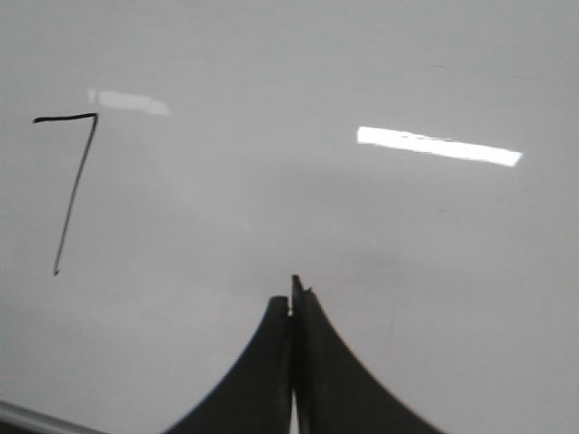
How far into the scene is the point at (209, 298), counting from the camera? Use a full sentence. In this image, the depth of the point at (209, 298) is roughly 0.360 metres.
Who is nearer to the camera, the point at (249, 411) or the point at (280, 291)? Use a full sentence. Looking at the point at (249, 411) and the point at (280, 291), what sits nearer the lens is the point at (249, 411).
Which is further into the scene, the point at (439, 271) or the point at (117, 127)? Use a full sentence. Of the point at (439, 271) and the point at (117, 127), the one sitting further away is the point at (117, 127).
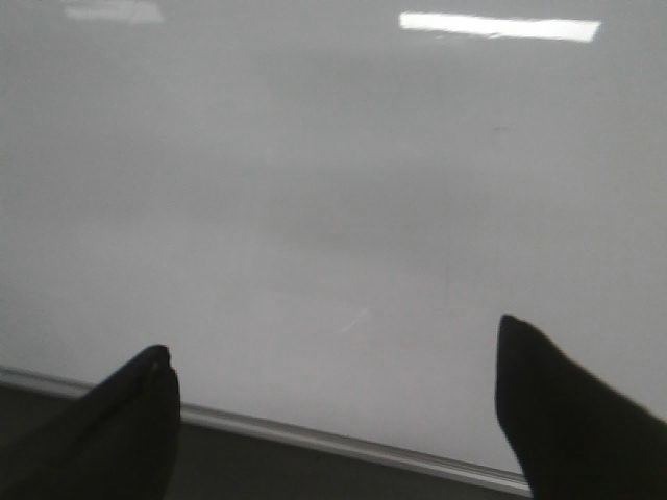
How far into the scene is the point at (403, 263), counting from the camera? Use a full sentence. In this image, the depth of the point at (403, 263) is roughly 0.324 metres.
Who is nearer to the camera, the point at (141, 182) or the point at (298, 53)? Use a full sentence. Looking at the point at (141, 182) and the point at (298, 53), what sits nearer the lens is the point at (298, 53).
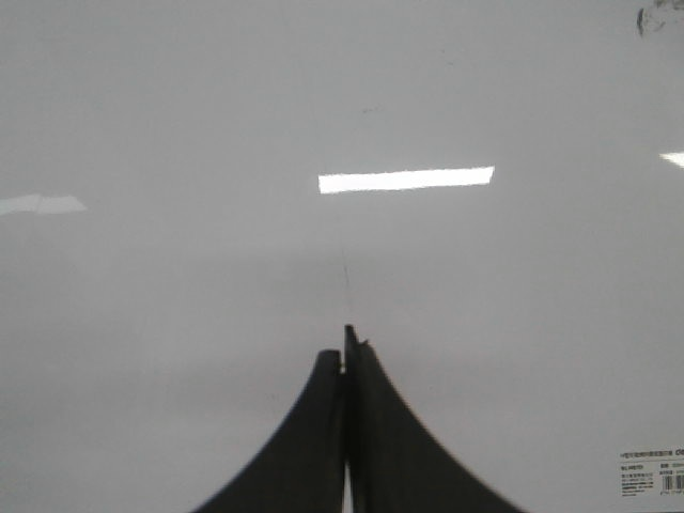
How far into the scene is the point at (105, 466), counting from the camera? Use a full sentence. In this image, the depth of the point at (105, 466) is roughly 0.319 metres.
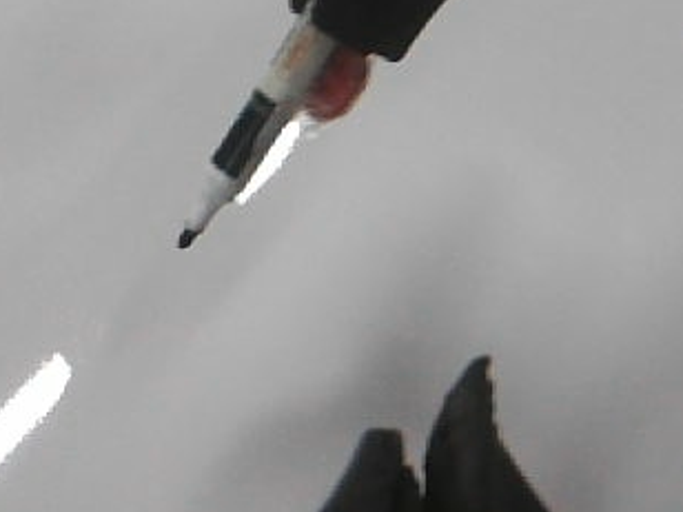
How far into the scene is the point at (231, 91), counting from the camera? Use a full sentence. In this image, the depth of the point at (231, 91) is roughly 0.486 metres.
